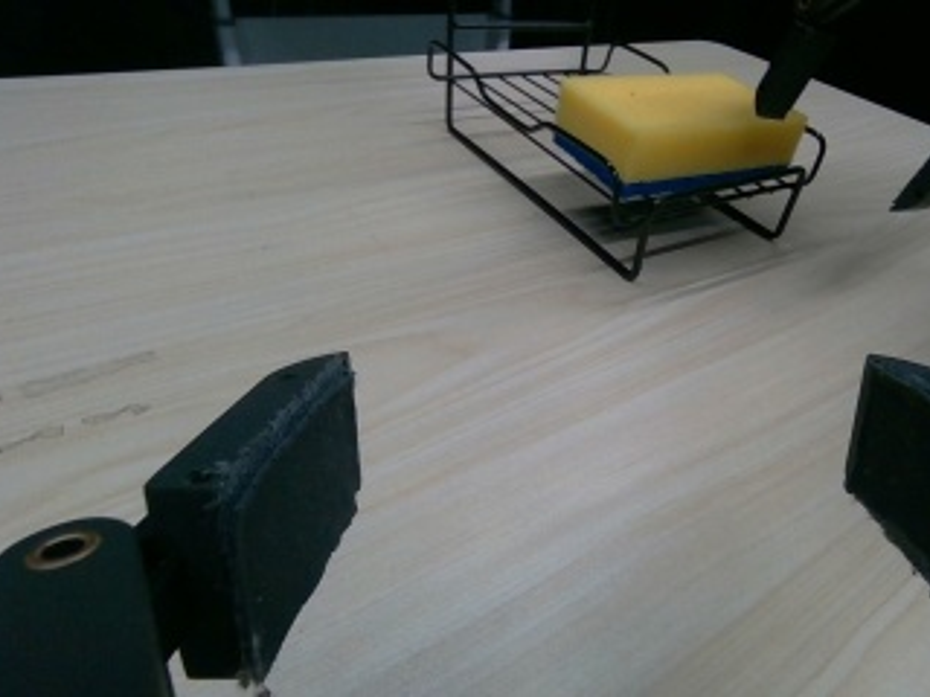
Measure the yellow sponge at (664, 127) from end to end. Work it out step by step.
Real size: about 12.4 cm
Opposite edges: (562, 130), (803, 124)
Apparent size = sqrt((803 - 562)^2 + (130 - 124)^2) = 241 px
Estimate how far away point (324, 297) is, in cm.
27.0
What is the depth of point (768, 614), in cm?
18.3
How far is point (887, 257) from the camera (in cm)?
36.0
